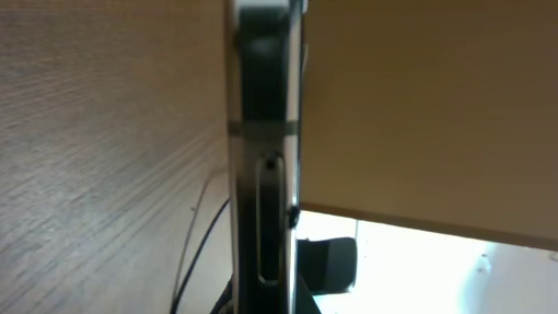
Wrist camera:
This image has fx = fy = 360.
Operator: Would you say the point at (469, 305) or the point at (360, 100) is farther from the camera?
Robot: The point at (469, 305) is further away.
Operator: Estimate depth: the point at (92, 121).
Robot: Somewhere near 19 centimeters.
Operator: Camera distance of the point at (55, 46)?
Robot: 16 centimeters or so.
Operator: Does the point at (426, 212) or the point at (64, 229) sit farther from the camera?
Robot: I'd go with the point at (426, 212).
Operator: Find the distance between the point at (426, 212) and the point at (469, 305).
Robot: Close to 237 centimeters.
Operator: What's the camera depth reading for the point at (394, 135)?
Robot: Close to 81 centimeters.
